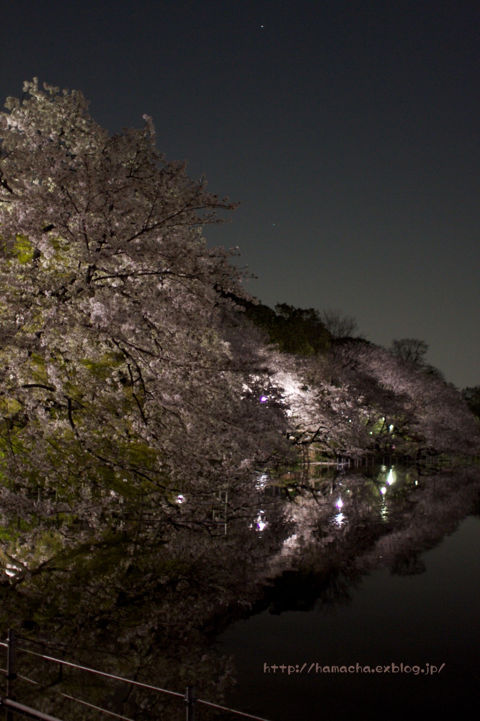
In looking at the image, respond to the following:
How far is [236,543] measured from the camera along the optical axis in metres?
15.9

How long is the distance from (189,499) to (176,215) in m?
8.48

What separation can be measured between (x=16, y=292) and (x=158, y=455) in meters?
4.80

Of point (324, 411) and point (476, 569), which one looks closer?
point (476, 569)

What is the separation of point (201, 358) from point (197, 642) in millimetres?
6675

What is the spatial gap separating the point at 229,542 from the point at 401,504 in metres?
11.6

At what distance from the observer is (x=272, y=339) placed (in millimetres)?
52062

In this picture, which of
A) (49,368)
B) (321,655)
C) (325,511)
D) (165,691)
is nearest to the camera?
(165,691)

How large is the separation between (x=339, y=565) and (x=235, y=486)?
9.00 meters

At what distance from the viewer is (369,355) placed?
54000 millimetres

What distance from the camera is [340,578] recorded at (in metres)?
12.7

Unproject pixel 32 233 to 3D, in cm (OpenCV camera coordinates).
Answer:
(-394, -242, 1116)

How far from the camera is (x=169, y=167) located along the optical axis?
12797 millimetres

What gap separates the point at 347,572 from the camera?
13.1m

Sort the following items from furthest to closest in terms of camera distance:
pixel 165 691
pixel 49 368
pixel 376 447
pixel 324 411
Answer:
pixel 376 447 > pixel 324 411 > pixel 49 368 > pixel 165 691

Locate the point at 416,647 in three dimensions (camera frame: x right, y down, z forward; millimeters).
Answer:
(2734, 4436, 9094)

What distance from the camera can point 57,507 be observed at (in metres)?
13.4

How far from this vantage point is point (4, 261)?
447 inches

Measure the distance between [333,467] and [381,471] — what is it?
4.31 m

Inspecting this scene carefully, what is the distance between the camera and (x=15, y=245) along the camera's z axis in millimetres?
12586

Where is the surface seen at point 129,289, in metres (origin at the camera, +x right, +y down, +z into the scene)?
(-2.30, -1.47, 12.21)

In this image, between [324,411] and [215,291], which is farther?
[324,411]

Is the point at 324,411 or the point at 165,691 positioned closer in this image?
the point at 165,691
